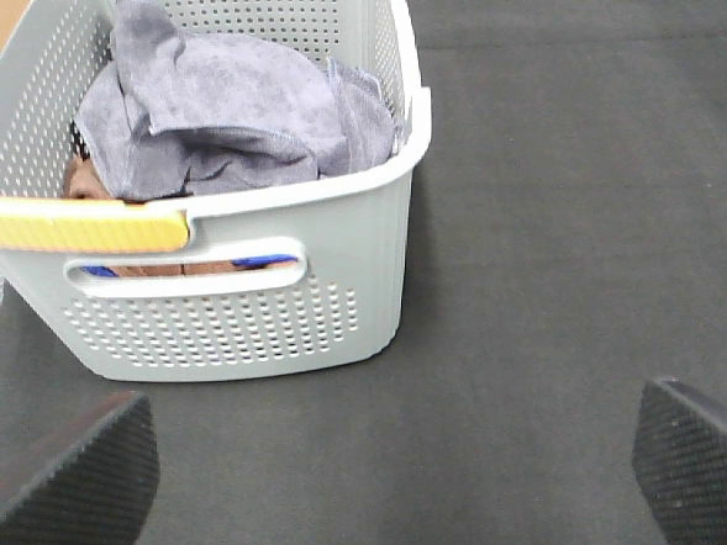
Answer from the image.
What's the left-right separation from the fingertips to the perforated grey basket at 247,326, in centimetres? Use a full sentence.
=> Seen from the wrist camera, the perforated grey basket at 247,326 is offset from the fingertips by 8.5 cm to the left.
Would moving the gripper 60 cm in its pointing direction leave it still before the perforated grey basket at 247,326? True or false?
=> False.
